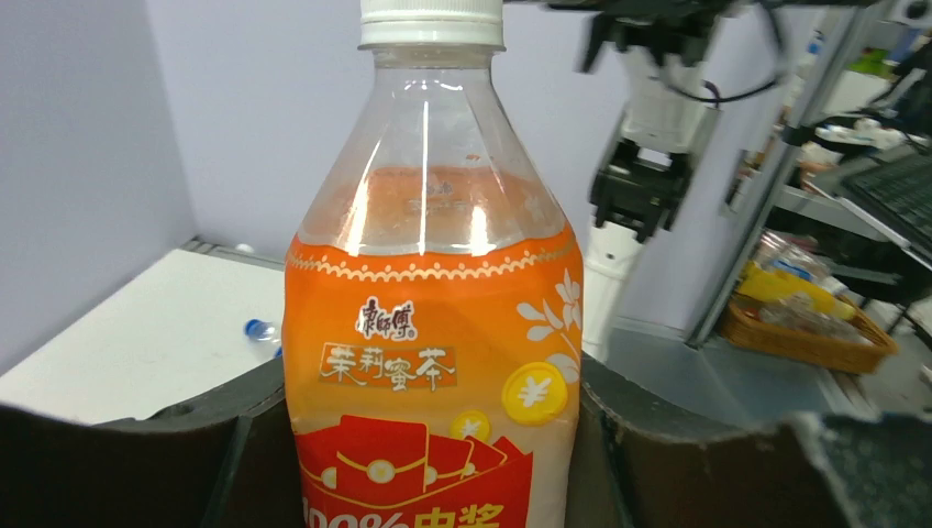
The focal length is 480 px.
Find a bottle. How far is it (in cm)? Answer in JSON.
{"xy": [432, 336], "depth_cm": 7.3}
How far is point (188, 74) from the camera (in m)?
0.837
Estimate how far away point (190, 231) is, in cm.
100.4
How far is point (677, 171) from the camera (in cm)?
46.4
